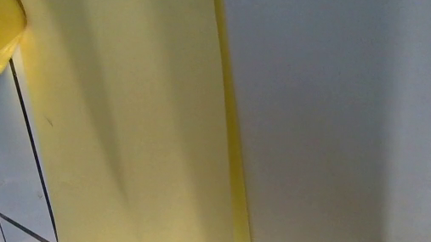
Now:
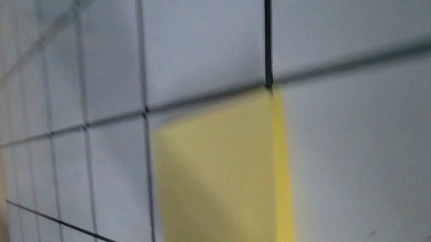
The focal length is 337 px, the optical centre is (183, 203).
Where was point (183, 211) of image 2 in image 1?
out of view
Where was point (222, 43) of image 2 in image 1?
out of view
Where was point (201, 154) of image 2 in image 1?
out of view
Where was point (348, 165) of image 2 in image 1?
out of view
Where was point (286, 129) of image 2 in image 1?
out of view
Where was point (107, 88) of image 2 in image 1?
out of view
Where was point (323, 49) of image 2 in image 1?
out of view
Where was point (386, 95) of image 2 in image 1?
out of view
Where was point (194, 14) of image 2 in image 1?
out of view
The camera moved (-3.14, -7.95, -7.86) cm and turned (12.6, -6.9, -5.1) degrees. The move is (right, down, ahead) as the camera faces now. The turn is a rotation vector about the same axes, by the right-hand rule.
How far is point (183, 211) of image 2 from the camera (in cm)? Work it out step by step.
In image 1: out of view, so can't triangulate
Estimated depth ≈ 20.4 cm
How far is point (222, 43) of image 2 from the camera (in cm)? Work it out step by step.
In image 1: out of view, so can't triangulate
Estimated depth ≈ 16.2 cm
